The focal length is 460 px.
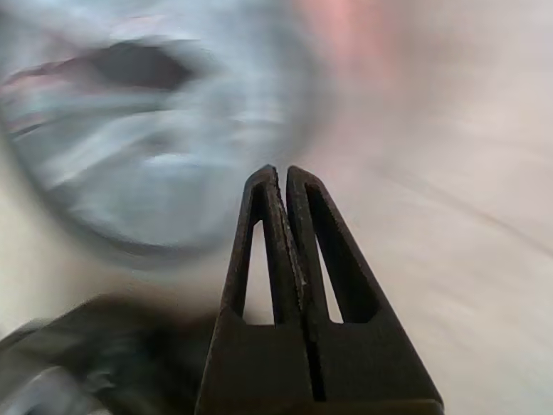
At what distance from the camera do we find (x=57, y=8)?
31.0 cm

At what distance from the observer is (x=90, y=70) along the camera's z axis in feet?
1.18

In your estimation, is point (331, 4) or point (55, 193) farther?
point (331, 4)

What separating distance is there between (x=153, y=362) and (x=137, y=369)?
26mm

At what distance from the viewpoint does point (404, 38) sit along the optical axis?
446 mm

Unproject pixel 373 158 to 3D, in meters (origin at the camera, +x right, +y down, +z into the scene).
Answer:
(0.104, -0.054, 0.502)

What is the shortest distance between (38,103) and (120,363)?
0.31 meters

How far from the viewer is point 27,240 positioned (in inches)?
32.92

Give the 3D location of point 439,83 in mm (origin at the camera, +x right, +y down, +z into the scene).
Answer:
(156, -120, 448)

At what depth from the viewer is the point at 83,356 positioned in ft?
1.66

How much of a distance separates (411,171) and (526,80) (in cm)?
13.2

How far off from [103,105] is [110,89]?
1.5cm

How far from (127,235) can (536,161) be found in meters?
0.37

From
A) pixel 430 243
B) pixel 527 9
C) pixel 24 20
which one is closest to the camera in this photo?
pixel 24 20

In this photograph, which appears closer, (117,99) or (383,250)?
(117,99)

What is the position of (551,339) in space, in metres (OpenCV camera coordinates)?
(0.285, 0.137, 0.490)

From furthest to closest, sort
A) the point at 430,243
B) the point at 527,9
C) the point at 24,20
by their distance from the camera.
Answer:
1. the point at 430,243
2. the point at 527,9
3. the point at 24,20

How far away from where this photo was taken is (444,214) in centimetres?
49.1

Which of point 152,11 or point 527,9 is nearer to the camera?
point 152,11

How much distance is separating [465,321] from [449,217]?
0.410ft

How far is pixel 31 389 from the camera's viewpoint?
49.5cm

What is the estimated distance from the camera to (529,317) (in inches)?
19.41

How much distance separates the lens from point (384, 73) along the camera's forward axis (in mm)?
465
